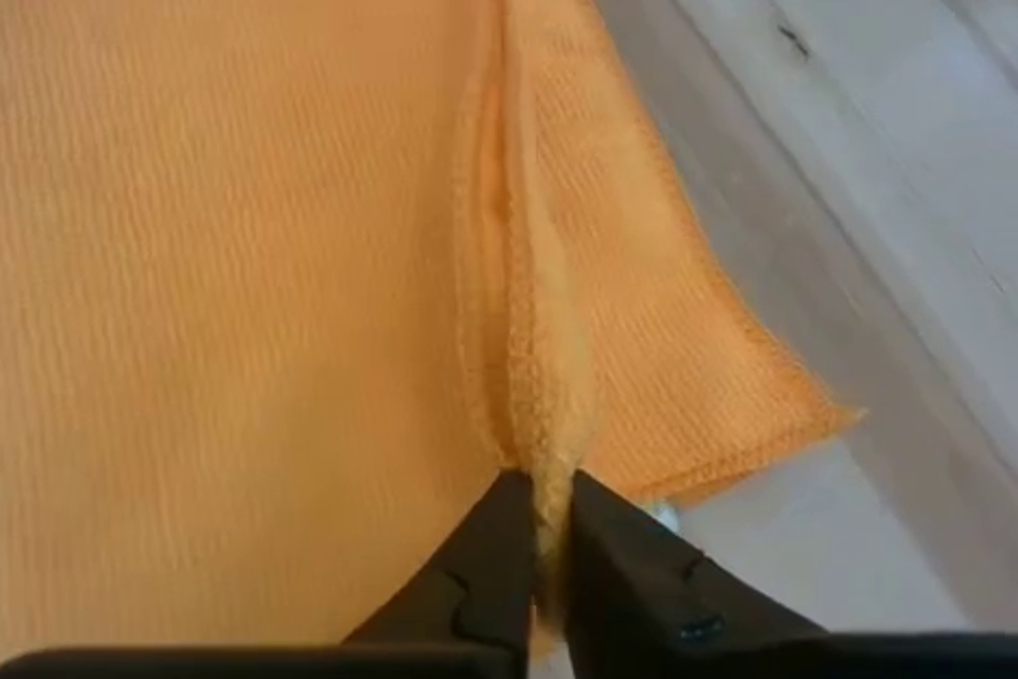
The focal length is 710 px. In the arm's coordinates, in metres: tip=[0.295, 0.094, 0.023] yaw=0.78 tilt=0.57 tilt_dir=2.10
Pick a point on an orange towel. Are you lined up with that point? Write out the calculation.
Orange towel: at (309, 274)
Where the gripper would land: (492, 498)
Error right in the picture: about -0.040 m
Error up in the picture: about 0.046 m
Picture right, in the arm's axes = (cos(yaw), sin(yaw)) = (cos(0.78), sin(0.78)) = (0.711, 0.703)
Picture up, in the arm's axes = (-sin(yaw), cos(yaw)) = (-0.703, 0.711)
Move = error right * picture right + error up * picture up = -0.040 * (0.711, 0.703) + 0.046 * (-0.703, 0.711) = (-0.061, 0.005) m
New position = tip + move = (0.295, 0.094) + (-0.061, 0.005) = (0.234, 0.099) m
Distance to move = sqrt((-0.061)^2 + 0.005^2) = 0.061 m
Lined up (within 0.02 m)? 0.061 >= 0.02, so no
